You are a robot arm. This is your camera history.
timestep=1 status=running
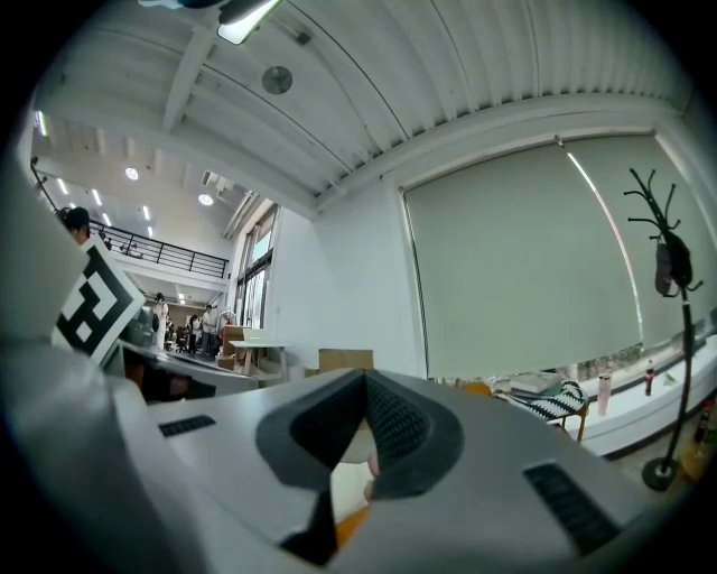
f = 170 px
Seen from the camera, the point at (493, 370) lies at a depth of 1.0 m.
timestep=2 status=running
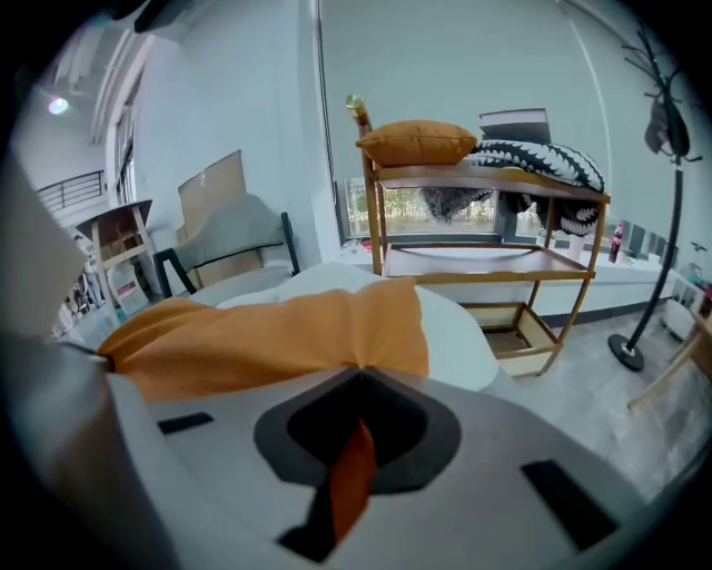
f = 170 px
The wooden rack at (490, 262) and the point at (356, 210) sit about 0.7 m from each other.
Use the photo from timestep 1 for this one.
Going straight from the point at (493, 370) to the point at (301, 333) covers 1.9 m.
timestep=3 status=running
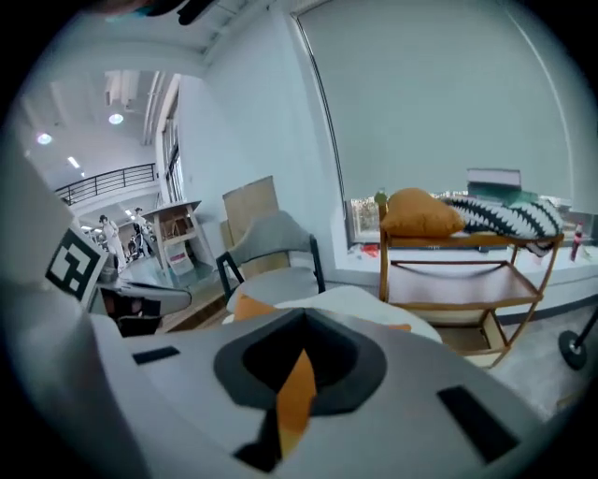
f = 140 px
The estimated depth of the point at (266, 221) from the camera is 0.9 m.
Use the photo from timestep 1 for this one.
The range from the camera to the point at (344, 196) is 1.9 m.
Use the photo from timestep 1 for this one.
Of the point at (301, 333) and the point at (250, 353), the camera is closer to the point at (250, 353).
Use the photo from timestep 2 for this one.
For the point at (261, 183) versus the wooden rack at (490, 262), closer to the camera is the wooden rack at (490, 262).
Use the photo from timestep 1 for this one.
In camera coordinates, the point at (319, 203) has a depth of 2.1 m.
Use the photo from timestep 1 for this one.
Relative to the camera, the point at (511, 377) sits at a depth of 0.9 m.
